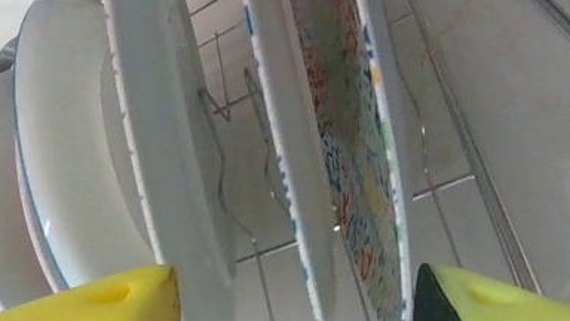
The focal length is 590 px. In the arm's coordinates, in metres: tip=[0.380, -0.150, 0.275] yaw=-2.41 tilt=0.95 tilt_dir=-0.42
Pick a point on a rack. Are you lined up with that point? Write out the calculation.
Rack: at (468, 134)
Where the gripper would land, going straight down: (540, 307)
Error right in the image ≈ -0.026 m
Error up in the image ≈ 0.096 m
Image right, in the arm's axes = (cos(yaw), sin(yaw)) = (cos(-2.41), sin(-2.41)) = (-0.744, -0.668)
Image up, in the arm's axes = (-sin(yaw), cos(yaw)) = (0.668, -0.744)
Move = error right × image right + error up × image up = -0.026 × (-0.744, -0.668) + 0.096 × (0.668, -0.744) = (0.083, -0.054) m
New position = tip + move = (0.380, -0.150) + (0.083, -0.054) = (0.463, -0.204) m
Length of the move = √(0.083² + (-0.054)²) = 0.099 m
Lined up (within 0.02 m)? 0.099 ≥ 0.02, so no
